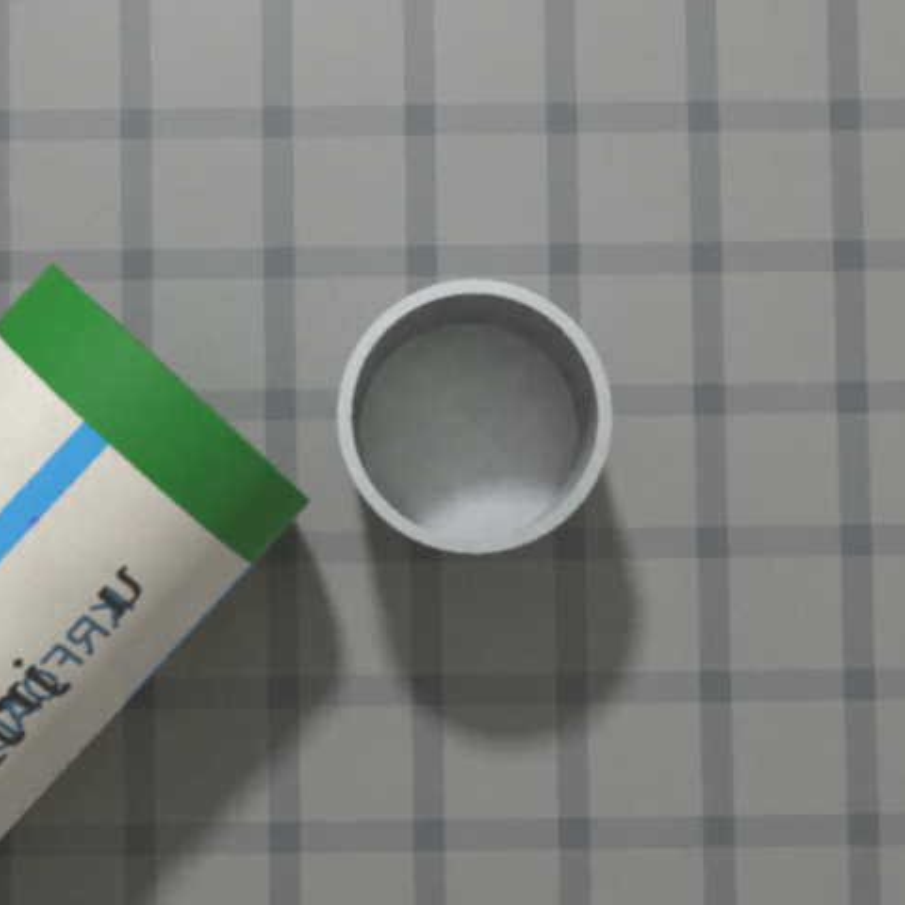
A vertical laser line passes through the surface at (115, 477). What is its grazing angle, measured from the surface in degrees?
About 78 degrees
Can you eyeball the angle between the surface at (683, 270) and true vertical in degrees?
About 90 degrees
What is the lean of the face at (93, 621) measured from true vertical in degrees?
About 50 degrees
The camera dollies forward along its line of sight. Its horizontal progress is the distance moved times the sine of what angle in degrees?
About 3 degrees
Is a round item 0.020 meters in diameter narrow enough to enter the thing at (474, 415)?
Yes
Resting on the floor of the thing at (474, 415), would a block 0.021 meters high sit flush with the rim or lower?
Yes
